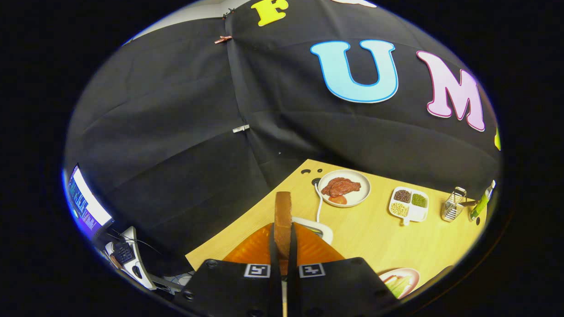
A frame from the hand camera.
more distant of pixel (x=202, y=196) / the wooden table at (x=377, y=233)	pixel (x=202, y=196)
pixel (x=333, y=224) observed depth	16.4 in
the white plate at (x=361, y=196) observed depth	19.3 in
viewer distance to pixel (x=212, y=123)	27.4 in
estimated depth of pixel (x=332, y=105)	22.8 in
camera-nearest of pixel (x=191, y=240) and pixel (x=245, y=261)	pixel (x=245, y=261)
